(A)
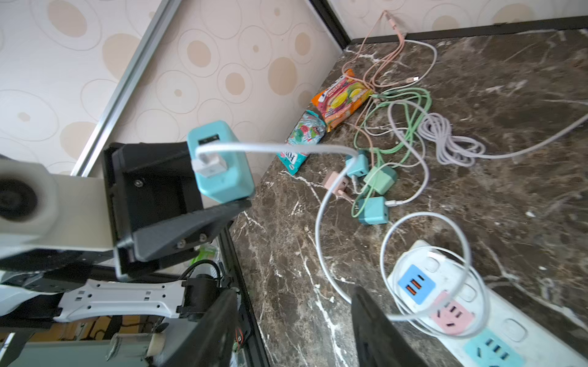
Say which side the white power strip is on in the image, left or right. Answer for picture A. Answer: Right.
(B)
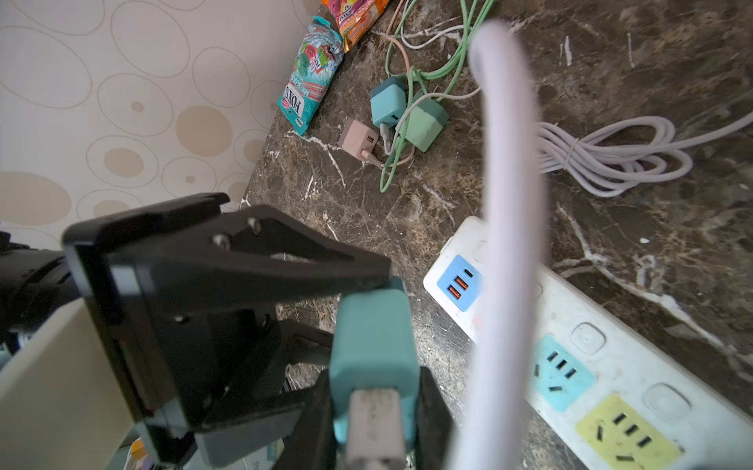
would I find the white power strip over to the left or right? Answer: Right.
